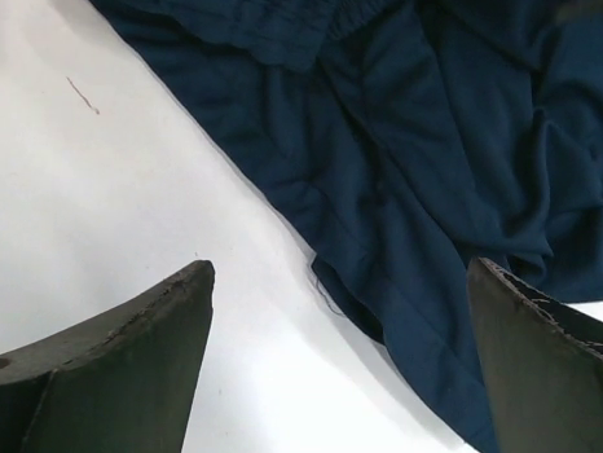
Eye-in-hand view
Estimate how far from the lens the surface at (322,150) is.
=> around 27.1 centimetres
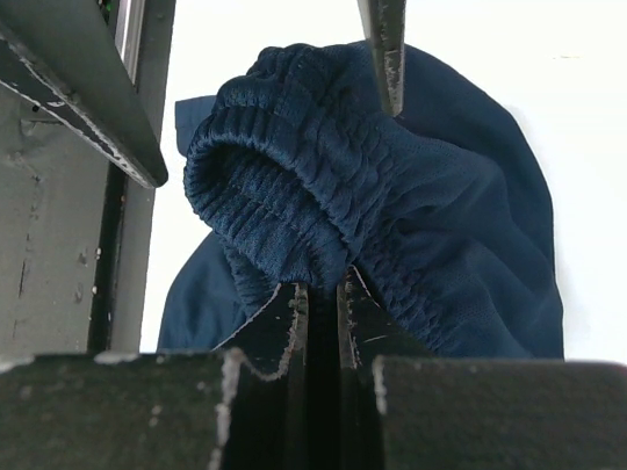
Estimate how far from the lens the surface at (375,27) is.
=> around 11.2 centimetres
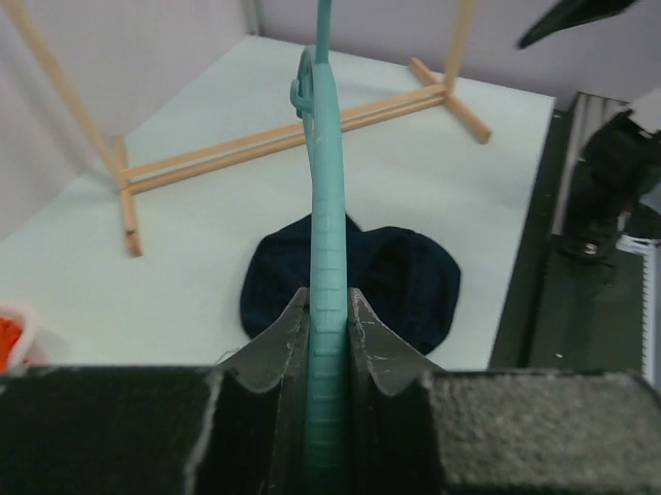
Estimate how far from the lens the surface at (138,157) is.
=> around 70.4 centimetres
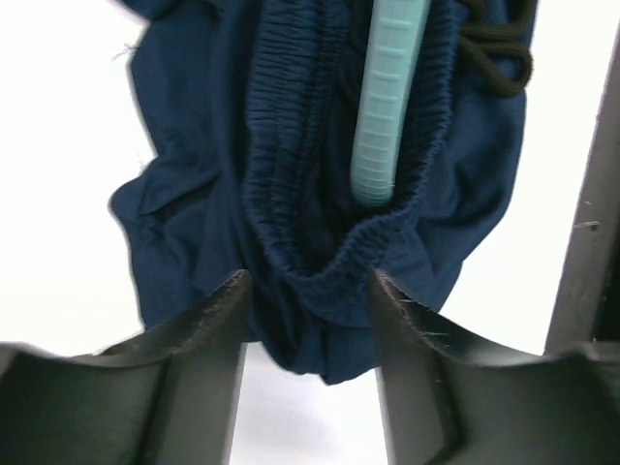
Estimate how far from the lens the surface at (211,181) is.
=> around 21.8 centimetres
